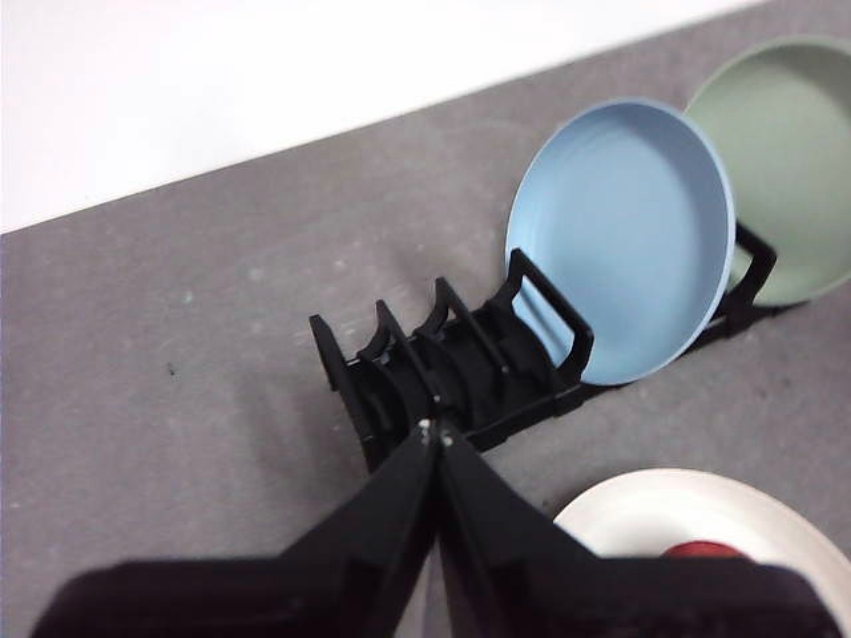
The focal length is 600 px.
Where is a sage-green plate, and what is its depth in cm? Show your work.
Pixel: (773, 112)
Opposite edges: (768, 43), (768, 305)
Span in the image = 305 − 43 = 262 px
Physical span ≈ 20.1 cm
Distance from the camera = focal length × physical span / span in the image = 600 × 20.1 / 262 = 46.0 cm
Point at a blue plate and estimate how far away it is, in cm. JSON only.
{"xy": [621, 212], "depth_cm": 44.9}
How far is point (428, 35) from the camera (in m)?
0.73
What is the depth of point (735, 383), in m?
0.48
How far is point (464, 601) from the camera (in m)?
0.09
